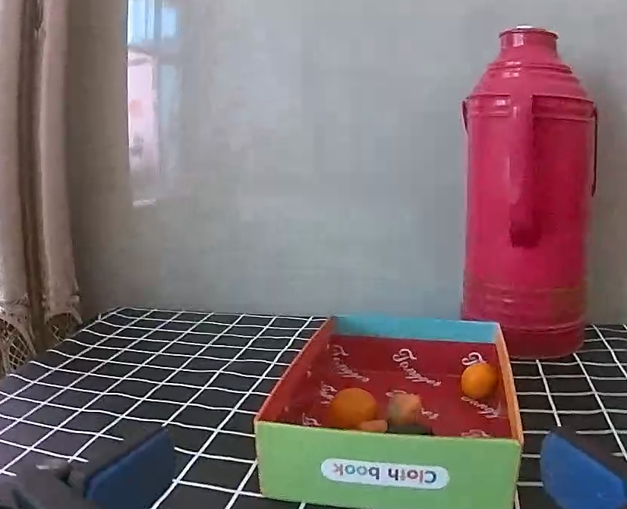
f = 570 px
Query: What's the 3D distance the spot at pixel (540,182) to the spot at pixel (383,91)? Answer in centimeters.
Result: 26.0 cm
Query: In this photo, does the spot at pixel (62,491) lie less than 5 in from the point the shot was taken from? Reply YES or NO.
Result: YES
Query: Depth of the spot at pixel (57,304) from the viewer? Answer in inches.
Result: 29.8 in
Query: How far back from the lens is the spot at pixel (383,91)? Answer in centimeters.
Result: 70.4 cm
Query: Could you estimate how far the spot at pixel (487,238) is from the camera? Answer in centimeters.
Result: 57.6 cm
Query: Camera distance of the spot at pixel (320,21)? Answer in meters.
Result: 0.709 m
